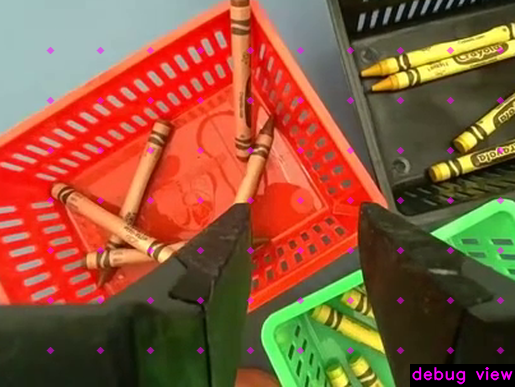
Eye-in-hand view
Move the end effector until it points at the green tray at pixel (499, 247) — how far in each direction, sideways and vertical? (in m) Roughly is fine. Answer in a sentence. Aligning the claw with the green tray at pixel (499, 247) in the gripper frame takes 0.09 m to the right and 0.04 m down.
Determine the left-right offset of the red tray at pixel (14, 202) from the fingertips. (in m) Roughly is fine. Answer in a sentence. Relative to the jaws, the side-to-side position of the red tray at pixel (14, 202) is 0.13 m to the left.
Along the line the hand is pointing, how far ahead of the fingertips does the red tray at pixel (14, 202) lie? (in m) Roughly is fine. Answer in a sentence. Along the gripper's pointing direction, the red tray at pixel (14, 202) lies ahead of the fingertips by 0.08 m.
